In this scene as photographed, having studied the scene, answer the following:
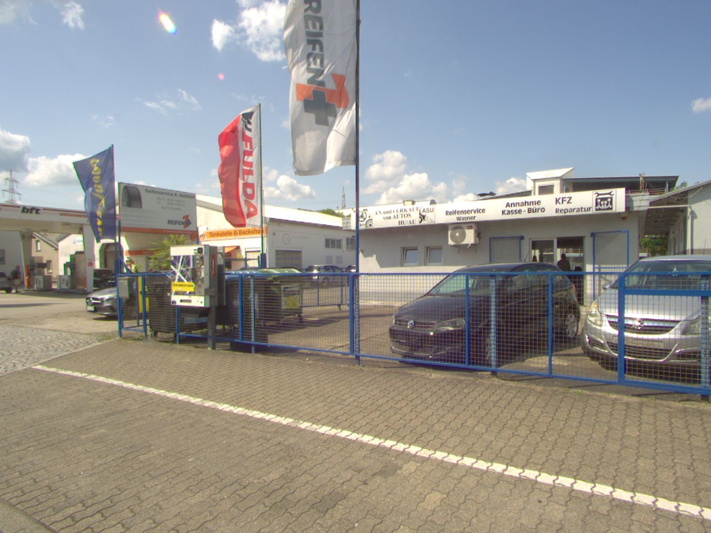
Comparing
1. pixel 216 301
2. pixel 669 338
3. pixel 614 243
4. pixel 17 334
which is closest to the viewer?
pixel 669 338

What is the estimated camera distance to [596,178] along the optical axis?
6878 centimetres

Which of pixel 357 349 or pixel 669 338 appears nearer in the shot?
pixel 669 338

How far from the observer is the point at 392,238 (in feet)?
54.5

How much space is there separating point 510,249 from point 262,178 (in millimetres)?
8052

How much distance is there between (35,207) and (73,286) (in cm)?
563

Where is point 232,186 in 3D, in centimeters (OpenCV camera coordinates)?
(-337, -211, 1243)

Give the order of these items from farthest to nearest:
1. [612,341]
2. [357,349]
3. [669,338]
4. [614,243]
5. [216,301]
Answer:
[614,243] > [216,301] > [357,349] > [612,341] > [669,338]

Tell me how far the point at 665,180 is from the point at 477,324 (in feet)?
244

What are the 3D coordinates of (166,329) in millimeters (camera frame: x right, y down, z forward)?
(-3720, 1191, 8913)

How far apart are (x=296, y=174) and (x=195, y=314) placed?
10.1 feet

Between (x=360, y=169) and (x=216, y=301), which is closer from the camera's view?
(x=360, y=169)

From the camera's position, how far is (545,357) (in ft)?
21.5

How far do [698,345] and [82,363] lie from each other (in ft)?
27.4

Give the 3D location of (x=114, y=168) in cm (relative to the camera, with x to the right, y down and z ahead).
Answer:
(-932, -365, 1766)

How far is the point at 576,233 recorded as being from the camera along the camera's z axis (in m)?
13.1

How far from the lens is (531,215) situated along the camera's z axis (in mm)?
13184

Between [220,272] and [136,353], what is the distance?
1859mm

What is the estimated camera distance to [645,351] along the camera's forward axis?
4.97m

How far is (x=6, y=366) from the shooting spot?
23.1ft

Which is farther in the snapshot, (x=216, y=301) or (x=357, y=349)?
(x=216, y=301)

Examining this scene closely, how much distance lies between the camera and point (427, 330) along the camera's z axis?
18.7 ft

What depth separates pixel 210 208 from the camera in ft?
110
